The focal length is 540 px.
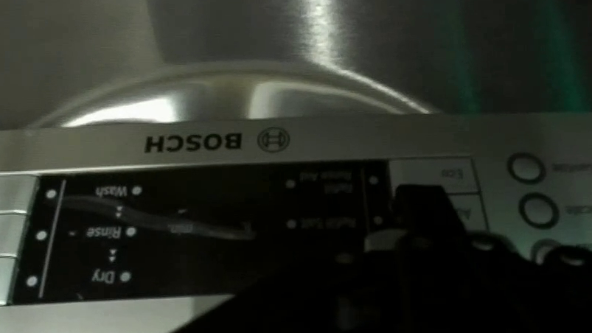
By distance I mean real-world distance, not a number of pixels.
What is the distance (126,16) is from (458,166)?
18.1cm

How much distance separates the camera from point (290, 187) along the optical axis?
0.18 metres

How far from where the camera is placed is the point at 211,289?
0.17 metres

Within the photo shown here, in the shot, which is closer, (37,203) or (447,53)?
(37,203)

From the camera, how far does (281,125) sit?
0.647 feet

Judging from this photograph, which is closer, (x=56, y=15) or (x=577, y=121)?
(x=577, y=121)

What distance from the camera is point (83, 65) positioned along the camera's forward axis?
0.818 ft

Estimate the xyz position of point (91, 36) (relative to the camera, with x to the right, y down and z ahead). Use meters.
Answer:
(-0.097, -0.062, 0.262)

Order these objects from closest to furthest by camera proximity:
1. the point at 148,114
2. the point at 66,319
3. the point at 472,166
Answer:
1. the point at 66,319
2. the point at 472,166
3. the point at 148,114

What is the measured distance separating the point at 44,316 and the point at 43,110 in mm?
101

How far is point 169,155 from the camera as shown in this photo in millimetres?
191

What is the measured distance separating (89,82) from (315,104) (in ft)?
0.33

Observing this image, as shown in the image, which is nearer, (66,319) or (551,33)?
(66,319)

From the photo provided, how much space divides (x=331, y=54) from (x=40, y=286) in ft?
0.50

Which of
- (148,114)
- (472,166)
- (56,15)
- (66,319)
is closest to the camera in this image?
(66,319)

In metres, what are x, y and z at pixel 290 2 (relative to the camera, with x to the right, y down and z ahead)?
(-0.002, -0.084, 0.275)

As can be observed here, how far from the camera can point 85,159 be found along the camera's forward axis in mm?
191

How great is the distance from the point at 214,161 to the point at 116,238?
41mm

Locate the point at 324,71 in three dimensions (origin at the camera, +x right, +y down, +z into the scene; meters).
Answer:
(0.013, -0.043, 0.242)

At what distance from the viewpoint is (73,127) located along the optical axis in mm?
199

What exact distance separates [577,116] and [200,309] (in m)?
0.15

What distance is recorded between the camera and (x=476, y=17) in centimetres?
26.3

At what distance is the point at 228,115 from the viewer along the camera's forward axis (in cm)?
22.5
